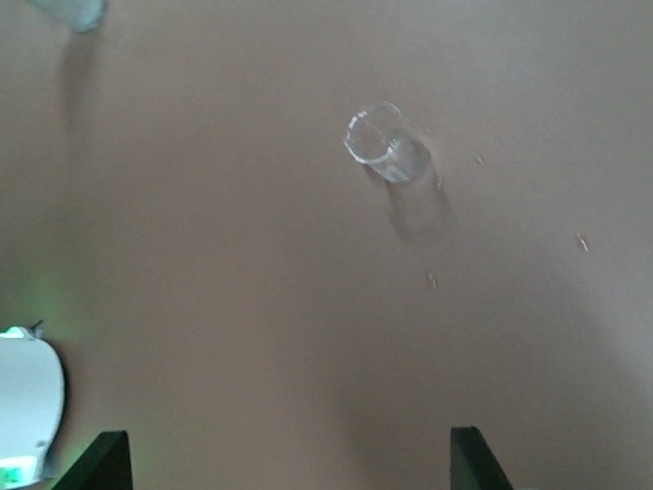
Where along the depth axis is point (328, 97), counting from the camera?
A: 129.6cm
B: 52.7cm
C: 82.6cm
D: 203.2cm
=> B
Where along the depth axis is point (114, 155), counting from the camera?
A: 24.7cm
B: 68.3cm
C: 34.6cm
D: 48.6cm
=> B
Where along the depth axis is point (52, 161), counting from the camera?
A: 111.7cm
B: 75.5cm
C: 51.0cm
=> B
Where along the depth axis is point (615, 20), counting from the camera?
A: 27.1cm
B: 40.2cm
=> B
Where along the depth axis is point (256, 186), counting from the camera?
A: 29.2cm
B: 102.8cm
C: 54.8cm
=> C
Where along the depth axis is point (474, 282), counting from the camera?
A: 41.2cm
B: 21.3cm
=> A
